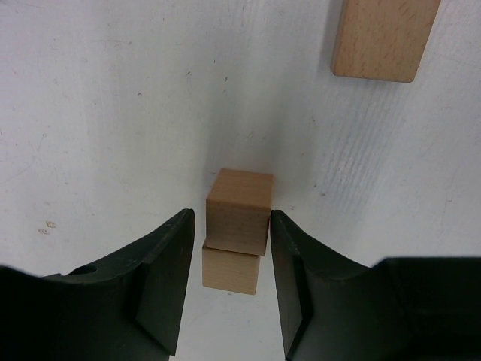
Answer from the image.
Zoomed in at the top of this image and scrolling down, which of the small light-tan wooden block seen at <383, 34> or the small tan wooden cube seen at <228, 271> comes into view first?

the small light-tan wooden block

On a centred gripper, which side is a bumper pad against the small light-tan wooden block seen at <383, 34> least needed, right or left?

left

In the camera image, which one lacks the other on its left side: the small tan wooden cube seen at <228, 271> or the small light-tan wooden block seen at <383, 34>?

the small tan wooden cube

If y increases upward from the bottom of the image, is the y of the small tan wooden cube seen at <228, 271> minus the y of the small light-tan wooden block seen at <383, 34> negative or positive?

negative

